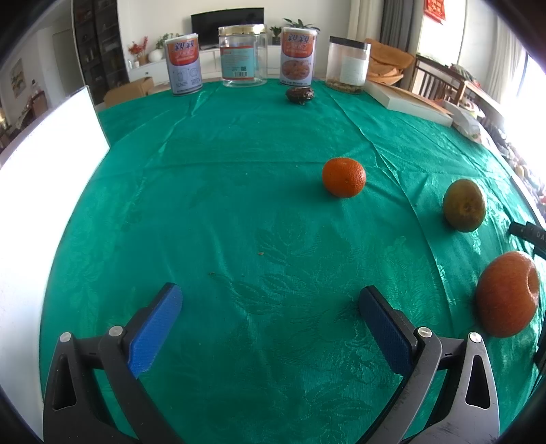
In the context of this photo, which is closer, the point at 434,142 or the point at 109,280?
the point at 109,280

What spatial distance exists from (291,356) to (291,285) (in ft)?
0.132

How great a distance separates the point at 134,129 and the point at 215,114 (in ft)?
0.418

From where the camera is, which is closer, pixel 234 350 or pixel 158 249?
pixel 234 350

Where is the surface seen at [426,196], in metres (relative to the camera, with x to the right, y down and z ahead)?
(0.155, -0.029, 0.166)

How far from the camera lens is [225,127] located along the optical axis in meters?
0.223

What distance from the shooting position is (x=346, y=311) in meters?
0.107

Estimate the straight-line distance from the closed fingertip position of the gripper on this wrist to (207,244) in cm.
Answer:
4.6

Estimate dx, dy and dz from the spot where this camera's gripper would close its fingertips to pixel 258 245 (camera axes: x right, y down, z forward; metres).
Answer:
(-0.007, -0.022, 0.001)

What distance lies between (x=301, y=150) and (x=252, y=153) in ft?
0.156

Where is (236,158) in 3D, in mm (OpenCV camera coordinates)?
(-31, -62, 186)

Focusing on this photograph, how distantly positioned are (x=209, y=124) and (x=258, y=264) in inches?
7.67

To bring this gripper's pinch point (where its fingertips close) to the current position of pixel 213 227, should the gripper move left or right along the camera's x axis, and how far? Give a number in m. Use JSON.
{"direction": "left", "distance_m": 0.038}

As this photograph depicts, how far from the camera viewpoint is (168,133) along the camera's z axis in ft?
0.726

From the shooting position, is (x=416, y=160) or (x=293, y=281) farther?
(x=416, y=160)

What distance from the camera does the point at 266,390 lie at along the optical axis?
0.082 m

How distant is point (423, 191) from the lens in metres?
0.170

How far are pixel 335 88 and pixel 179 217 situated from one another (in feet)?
1.272

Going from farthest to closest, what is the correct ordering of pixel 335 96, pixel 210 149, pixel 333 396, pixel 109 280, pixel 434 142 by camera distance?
1. pixel 335 96
2. pixel 434 142
3. pixel 210 149
4. pixel 109 280
5. pixel 333 396

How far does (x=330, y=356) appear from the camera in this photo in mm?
92

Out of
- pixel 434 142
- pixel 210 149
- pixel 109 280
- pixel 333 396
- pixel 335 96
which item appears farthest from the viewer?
pixel 335 96

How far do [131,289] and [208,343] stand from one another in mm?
62

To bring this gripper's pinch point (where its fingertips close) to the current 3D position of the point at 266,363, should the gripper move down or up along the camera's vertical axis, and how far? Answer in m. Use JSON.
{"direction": "down", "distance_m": 0.035}

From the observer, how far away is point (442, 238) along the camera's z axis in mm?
137

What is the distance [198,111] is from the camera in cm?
25.7

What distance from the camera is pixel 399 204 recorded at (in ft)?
0.517

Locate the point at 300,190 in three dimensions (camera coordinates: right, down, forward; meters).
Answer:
(0.023, -0.028, 0.162)
